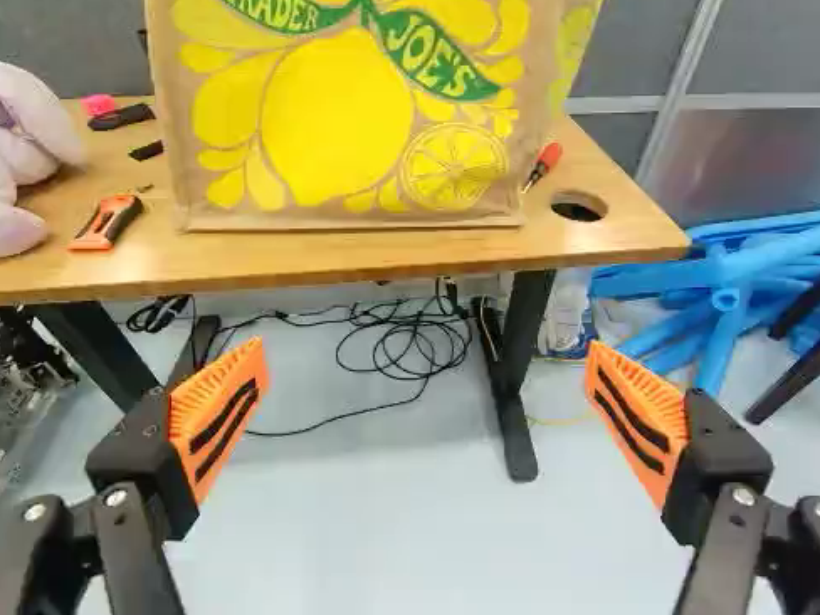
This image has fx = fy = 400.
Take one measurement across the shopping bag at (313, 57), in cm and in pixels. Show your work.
Actual size ~ 42.5 cm
Edges: (150, 40), (570, 85)
Apparent size = sqrt((570 - 150)**2 + (85 - 40)**2) = 422 px
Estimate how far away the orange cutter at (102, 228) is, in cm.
50.0
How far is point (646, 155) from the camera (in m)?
1.14
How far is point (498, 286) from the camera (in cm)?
132.0
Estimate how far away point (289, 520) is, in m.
0.89
